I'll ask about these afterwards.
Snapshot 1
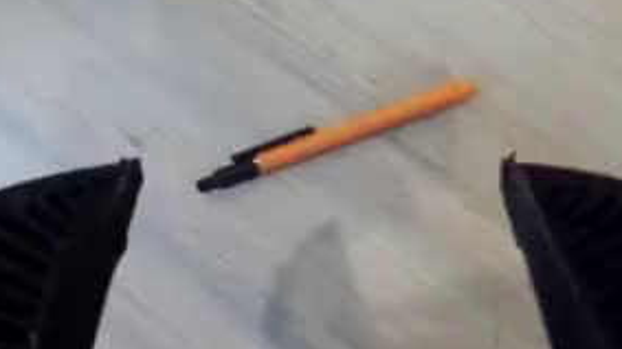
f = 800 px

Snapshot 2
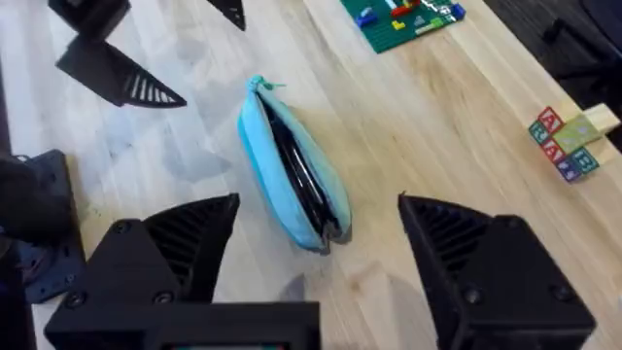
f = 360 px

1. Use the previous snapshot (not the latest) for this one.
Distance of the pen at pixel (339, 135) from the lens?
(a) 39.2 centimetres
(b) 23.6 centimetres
(a)
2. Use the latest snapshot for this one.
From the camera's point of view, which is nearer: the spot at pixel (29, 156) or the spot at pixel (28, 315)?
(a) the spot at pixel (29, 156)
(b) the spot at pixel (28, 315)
(b)
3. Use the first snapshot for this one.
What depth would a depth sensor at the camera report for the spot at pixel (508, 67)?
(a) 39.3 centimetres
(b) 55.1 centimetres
(a)
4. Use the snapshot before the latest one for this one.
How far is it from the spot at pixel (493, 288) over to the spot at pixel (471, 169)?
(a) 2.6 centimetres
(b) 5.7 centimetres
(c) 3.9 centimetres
(b)
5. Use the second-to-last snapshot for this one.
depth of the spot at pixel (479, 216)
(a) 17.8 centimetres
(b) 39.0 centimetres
(b)
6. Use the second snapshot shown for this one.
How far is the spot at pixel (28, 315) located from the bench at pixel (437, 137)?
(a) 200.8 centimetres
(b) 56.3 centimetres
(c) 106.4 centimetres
(b)
